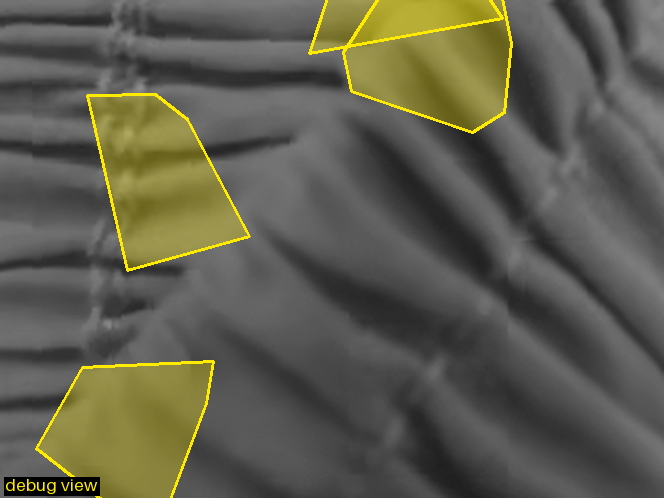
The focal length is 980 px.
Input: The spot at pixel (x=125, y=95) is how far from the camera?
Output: The depth is 98 millimetres.
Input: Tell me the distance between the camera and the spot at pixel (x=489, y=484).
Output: The spot at pixel (x=489, y=484) sits about 87 millimetres away.
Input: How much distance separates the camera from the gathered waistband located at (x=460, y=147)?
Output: Maybe 90 millimetres.
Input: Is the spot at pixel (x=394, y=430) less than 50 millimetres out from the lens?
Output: No.
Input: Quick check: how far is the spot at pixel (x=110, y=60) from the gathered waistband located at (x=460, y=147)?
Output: Straight line: 36 millimetres.
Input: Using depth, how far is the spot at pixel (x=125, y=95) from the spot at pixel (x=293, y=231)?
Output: Around 23 millimetres, point to point.
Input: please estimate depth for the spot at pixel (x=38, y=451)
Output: That's 100 millimetres.
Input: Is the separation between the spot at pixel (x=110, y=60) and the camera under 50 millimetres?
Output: No.
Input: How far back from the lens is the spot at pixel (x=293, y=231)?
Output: 90 millimetres, roughly.
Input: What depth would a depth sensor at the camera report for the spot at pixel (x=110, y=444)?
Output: Depth: 93 millimetres.
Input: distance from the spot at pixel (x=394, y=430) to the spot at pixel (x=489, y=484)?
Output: Straight line: 9 millimetres.
